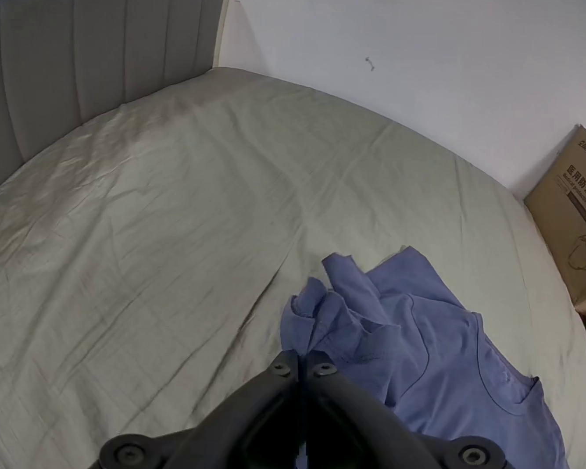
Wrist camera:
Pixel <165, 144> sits 387 mm from the camera.
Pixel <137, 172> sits 326 mm from the camera.
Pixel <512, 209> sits 664 mm from the camera.
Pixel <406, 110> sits 804 mm from the camera.
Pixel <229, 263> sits 266 mm from the camera.
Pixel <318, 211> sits 357 mm from the camera.
